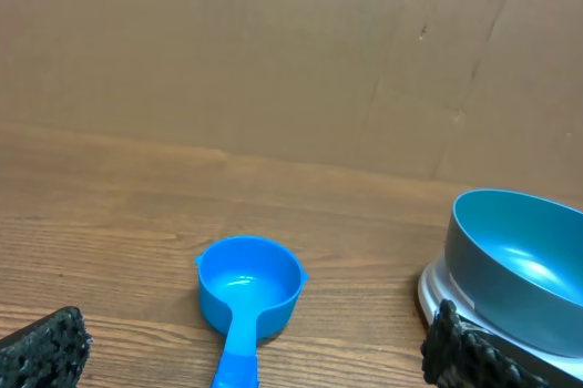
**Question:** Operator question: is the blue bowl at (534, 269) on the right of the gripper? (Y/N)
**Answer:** Y

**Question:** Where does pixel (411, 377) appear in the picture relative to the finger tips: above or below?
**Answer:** below

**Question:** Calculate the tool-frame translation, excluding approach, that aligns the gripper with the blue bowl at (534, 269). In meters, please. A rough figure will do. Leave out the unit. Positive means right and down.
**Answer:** [0.27, 0.15]

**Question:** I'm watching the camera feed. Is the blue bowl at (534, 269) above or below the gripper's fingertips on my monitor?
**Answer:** above

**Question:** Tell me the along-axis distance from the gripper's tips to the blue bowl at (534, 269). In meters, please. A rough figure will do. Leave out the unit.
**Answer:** 0.22

